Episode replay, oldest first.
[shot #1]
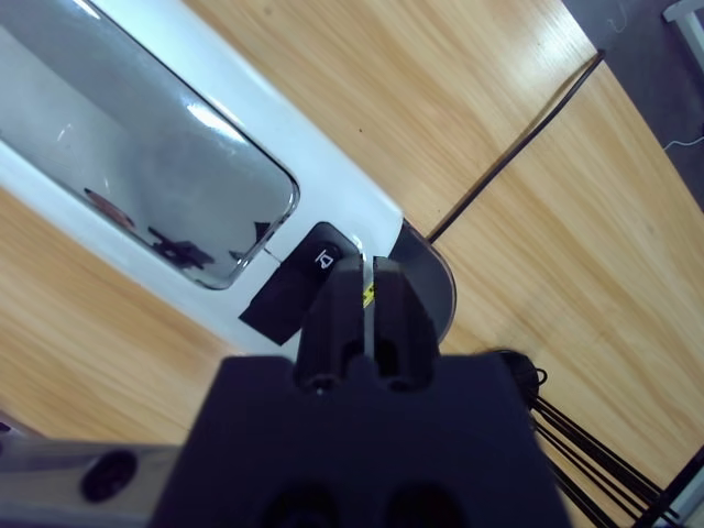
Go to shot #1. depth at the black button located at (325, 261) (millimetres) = 117
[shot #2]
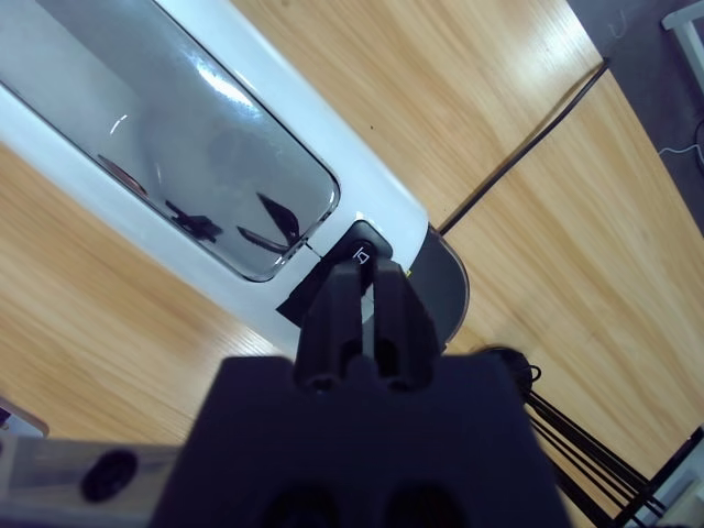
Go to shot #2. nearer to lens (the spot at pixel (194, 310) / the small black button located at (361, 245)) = small black button located at (361, 245)
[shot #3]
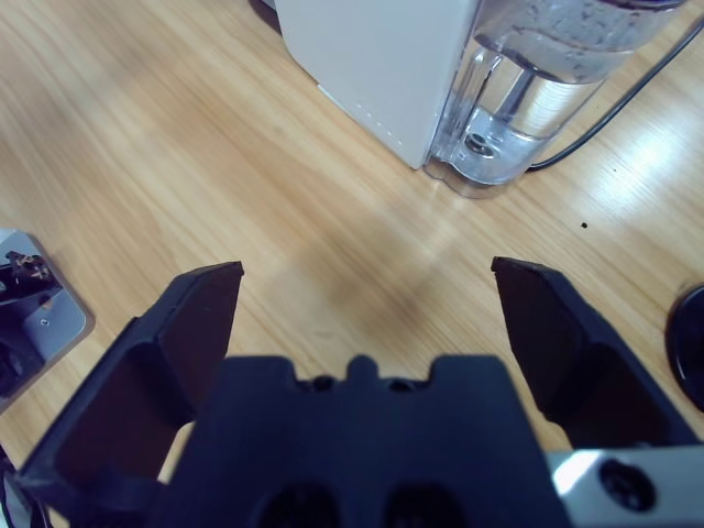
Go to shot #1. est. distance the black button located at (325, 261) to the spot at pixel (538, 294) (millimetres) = 355
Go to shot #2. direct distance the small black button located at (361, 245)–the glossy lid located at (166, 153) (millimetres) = 71
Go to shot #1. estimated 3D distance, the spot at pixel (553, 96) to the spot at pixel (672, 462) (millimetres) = 592
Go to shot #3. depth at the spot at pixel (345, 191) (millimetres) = 275
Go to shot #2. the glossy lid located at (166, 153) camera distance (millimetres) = 105
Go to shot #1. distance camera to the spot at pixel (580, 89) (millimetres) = 348
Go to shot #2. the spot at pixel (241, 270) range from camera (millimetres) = 118
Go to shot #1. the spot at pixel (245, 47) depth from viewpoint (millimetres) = 285
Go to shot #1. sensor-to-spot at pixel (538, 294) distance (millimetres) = 390
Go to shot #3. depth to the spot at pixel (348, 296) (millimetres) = 254
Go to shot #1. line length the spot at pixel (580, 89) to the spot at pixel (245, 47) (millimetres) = 343
